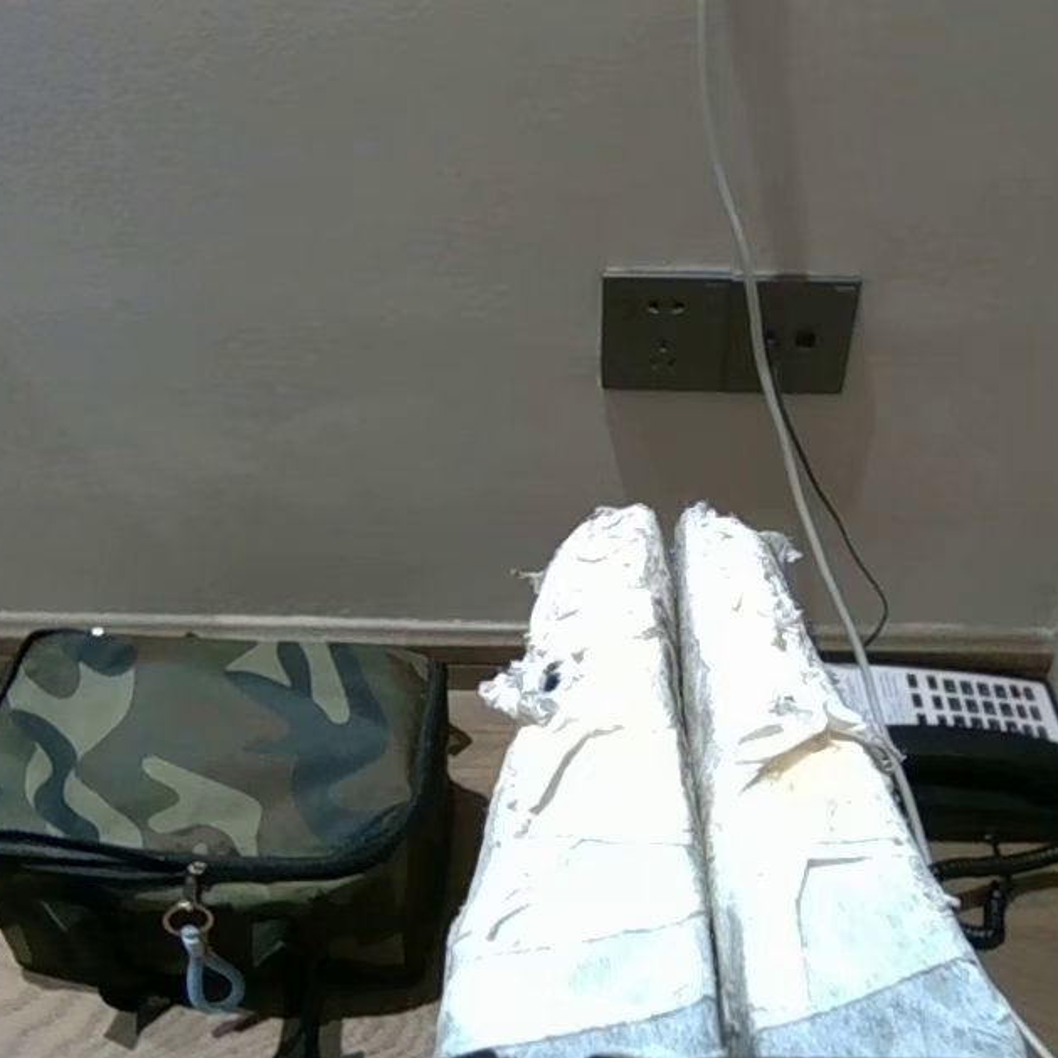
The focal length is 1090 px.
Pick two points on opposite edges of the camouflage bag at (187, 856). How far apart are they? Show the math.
Real size ≈ 26.7 cm
Endpoints: (179, 1003), (200, 639)
Size in the image = sqrt((200 - 179)^2 + (1003 - 639)^2) = 365 px
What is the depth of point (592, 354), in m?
0.79
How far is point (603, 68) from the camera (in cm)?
65.8
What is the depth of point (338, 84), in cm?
66.9
